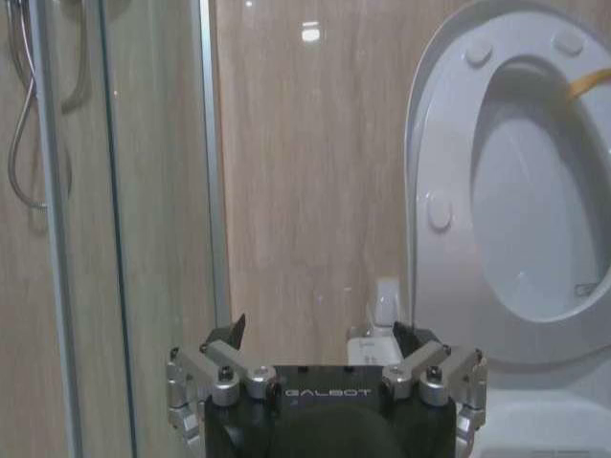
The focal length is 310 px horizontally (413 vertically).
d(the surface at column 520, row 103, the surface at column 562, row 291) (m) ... 0.236
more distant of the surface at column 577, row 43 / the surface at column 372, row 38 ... surface at column 372, row 38
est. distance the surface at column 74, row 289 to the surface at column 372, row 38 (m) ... 0.700
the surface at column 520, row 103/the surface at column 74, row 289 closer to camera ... surface at column 74, row 289
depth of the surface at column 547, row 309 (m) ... 0.477
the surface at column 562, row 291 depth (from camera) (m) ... 0.482
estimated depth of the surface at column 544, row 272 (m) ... 0.492
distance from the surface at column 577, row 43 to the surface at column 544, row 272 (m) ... 0.263
